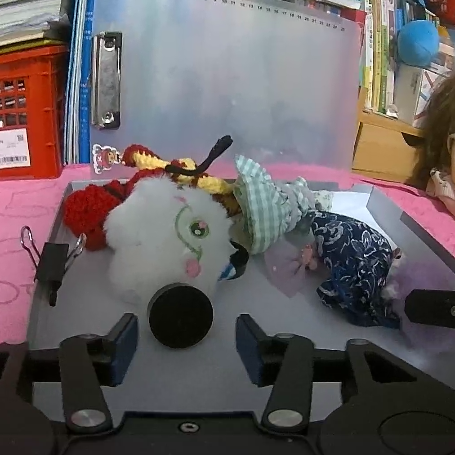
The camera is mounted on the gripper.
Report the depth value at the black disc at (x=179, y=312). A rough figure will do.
17 centimeters
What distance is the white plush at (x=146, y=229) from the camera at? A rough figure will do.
19 centimeters
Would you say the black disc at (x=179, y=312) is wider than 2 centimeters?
yes
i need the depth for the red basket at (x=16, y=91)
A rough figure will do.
29 centimeters
